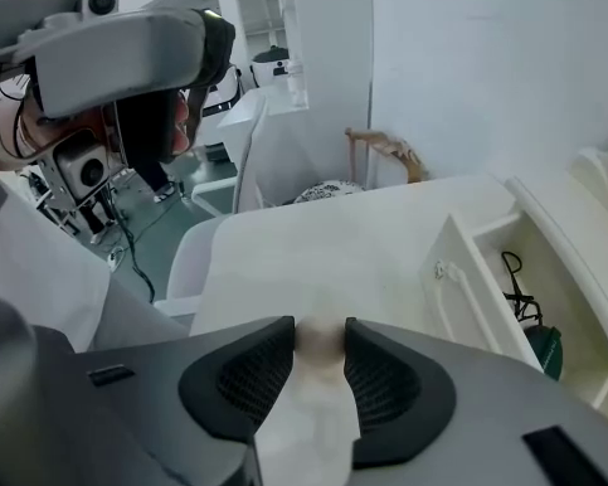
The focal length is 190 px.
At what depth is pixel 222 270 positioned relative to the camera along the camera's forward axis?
7.85 inches

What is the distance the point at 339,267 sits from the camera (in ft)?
0.593

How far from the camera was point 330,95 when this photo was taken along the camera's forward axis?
0.562m

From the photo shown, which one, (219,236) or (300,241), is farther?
(219,236)

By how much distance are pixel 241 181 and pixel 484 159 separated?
417 millimetres

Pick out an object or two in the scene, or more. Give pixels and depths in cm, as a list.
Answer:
- open drawer (468, 277): 8.7 cm

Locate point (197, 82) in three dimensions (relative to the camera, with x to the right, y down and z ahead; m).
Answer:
(-0.036, -0.050, 0.045)

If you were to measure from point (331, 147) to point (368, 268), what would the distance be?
698 mm

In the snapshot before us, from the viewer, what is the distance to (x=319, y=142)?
0.706 meters

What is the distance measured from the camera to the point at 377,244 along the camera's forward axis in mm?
189

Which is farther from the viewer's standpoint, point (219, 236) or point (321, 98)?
point (321, 98)

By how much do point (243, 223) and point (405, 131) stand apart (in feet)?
1.689

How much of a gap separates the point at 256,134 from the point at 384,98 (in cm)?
53.8

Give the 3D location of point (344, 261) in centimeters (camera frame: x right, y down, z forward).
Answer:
(3.9, 1.8, 18.5)

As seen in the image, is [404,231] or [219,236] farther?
[219,236]

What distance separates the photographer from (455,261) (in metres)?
0.099

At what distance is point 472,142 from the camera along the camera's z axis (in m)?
0.244

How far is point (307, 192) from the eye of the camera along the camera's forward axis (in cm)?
77.3
